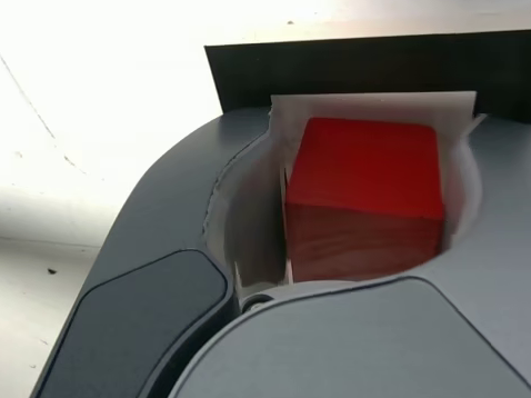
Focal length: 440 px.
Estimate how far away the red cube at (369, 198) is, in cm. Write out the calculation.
Real span ≈ 3.9 cm
Edge pixels: (285, 200), (440, 197)
Span in pixels = sqrt((440 - 285)^2 + (200 - 197)^2) = 155 px
Depth = focal length * real span / span in pixels = 440 * 3.9 / 155 = 11.1 cm
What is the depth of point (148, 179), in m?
0.093
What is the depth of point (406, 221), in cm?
10.6
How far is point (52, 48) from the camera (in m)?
0.147
